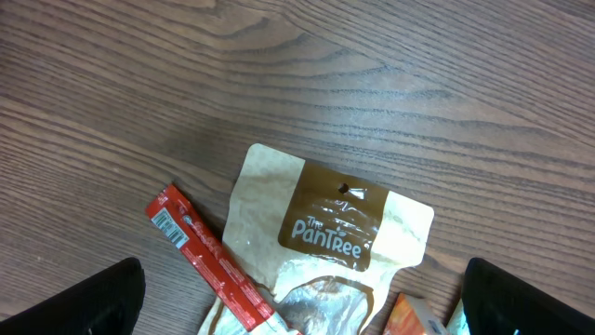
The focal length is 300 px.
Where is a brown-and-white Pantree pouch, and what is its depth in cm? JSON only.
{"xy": [323, 234], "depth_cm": 22.0}
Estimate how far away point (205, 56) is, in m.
0.221
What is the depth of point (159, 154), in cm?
23.2
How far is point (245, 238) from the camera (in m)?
0.226
